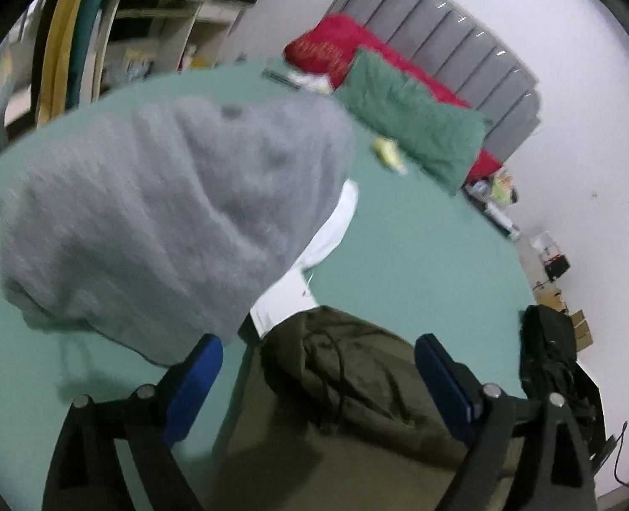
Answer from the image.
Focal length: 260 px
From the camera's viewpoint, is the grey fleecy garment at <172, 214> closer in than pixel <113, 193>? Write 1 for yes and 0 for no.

0

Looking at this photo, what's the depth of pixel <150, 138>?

10 cm.

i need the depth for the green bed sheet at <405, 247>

45 cm.

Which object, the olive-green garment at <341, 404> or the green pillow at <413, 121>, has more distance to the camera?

The green pillow.

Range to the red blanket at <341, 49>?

89 cm.

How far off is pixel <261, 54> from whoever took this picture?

131 cm.

